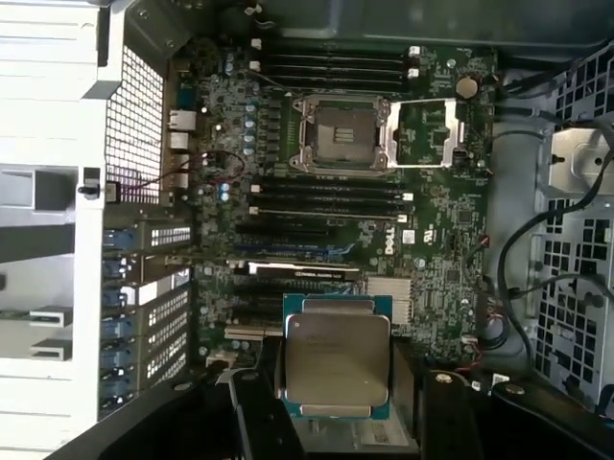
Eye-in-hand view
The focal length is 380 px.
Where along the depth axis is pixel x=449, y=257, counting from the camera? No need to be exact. Estimated at 37 cm.
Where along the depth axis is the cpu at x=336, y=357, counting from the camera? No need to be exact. Estimated at 16 cm.
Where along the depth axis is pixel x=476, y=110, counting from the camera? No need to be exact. Estimated at 37 cm.
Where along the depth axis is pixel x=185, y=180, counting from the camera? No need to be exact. Estimated at 36 cm.
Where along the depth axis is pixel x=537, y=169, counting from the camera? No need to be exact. Estimated at 38 cm.
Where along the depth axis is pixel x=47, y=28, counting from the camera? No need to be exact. Estimated at 24 cm.
